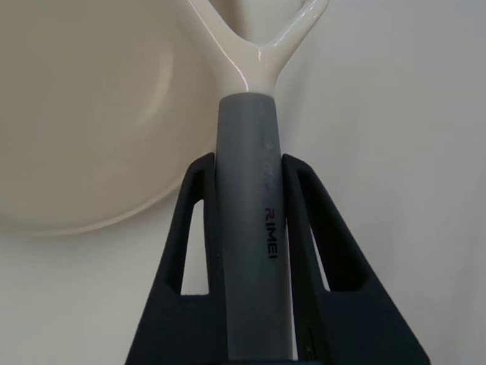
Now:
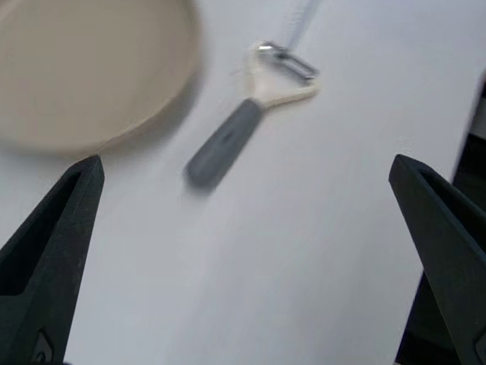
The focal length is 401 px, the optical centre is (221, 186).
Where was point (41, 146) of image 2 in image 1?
[32, 205]
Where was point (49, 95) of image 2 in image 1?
[22, 124]
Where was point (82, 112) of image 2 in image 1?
[75, 142]
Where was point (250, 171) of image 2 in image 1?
hidden
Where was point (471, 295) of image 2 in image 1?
on the gripper
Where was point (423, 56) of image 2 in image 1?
out of view
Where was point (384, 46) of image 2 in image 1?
out of view
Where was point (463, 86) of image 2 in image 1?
out of view
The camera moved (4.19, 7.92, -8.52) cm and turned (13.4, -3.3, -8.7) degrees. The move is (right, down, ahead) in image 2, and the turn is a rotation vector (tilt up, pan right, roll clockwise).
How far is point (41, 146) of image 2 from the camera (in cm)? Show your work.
Match in image 1: (32, 205)
Lens distortion: small
Without the rotation = (32, 205) rotated by (-13.4, 3.3, 8.7) degrees = (46, 272)
Shift in y = 272 - 146 = 126 px
Pixels from centre = 272 - 186 = 86 px
Depth = (focal length × move down - pixels from centre × move ahead) / shift = (401 × 7.92 - 86 × (-8.52)) / 126 = (3175.92 - (-732.72)) / 126 = 3908.64 / 126 = 31.0 cm
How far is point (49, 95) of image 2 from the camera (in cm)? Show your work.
Match in image 1: (22, 124)
Lens distortion: small
Without the rotation = (22, 124) rotated by (-13.4, 3.3, 8.7) degrees = (57, 192)
Shift in y = 192 - 95 = 97 px
Pixels from centre = 192 - 186 = 6 px
Depth = (focal length × move down - pixels from centre × move ahead) / shift = (401 × 7.92 - 6 × (-8.52)) / 97 = (3175.92 - (-51.12)) / 97 = 3227.04 / 97 = 33.3 cm
